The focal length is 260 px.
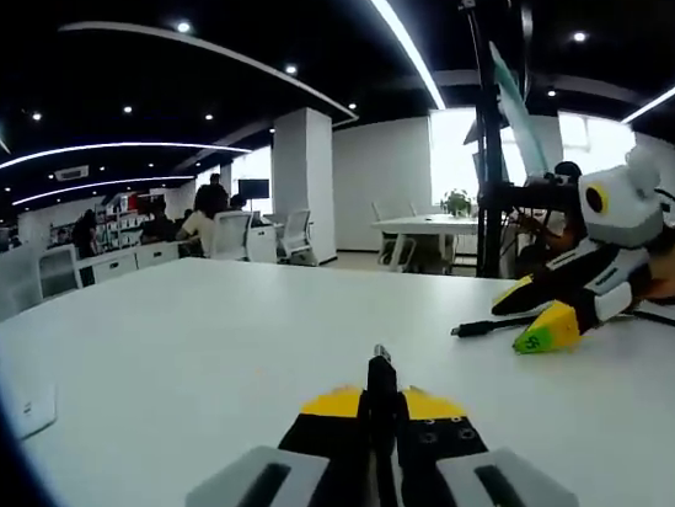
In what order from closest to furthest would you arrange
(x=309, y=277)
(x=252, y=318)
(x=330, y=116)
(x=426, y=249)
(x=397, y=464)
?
(x=397, y=464) → (x=252, y=318) → (x=309, y=277) → (x=426, y=249) → (x=330, y=116)

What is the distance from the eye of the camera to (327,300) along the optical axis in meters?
0.295

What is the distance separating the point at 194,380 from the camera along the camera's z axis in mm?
147

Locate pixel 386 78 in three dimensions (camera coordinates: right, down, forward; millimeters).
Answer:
(624, -2638, 3195)

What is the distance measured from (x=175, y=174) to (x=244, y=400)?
26.113ft

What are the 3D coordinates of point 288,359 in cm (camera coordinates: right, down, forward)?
(-3.8, 7.7, 17.6)

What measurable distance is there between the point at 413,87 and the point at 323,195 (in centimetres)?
232.1

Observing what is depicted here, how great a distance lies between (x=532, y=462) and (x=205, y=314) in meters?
0.319

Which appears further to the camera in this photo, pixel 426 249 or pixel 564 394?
pixel 426 249

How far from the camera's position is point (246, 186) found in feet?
13.386

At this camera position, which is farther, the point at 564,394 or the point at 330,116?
the point at 330,116

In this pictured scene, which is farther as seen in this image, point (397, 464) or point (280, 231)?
point (280, 231)

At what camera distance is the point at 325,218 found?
13.937 ft

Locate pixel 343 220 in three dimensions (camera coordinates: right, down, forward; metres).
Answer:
(0.119, -0.658, 5.233)

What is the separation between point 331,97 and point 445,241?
2880 mm

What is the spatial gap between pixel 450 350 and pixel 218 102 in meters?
4.690

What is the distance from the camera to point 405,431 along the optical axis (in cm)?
7.1

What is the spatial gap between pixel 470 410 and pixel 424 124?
491.6cm

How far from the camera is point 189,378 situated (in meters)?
0.149

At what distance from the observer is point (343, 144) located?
16.424ft

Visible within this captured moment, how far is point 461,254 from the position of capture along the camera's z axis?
12.446 feet

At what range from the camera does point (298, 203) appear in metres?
4.029

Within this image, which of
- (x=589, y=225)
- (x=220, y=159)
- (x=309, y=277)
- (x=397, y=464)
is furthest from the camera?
(x=220, y=159)
